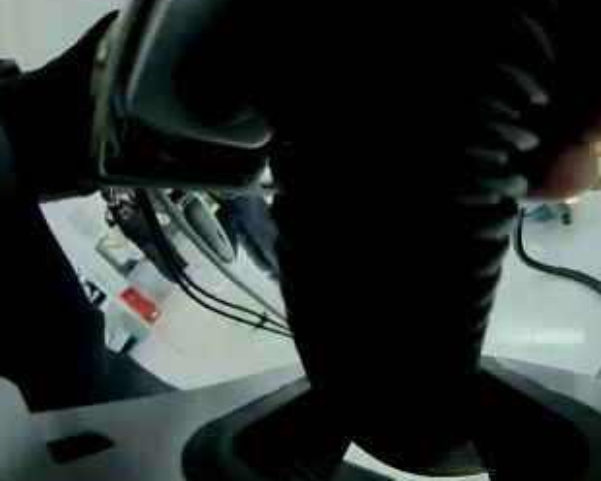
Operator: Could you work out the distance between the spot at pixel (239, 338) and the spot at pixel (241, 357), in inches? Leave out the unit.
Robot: 7.3
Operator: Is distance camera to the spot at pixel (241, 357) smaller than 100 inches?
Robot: Yes.
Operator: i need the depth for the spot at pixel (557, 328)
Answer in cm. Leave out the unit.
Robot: 70.9
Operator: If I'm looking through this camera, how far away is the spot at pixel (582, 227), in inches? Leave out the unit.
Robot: 34.0
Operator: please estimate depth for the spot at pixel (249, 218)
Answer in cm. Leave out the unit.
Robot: 185.8
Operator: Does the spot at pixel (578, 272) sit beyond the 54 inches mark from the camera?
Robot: No.
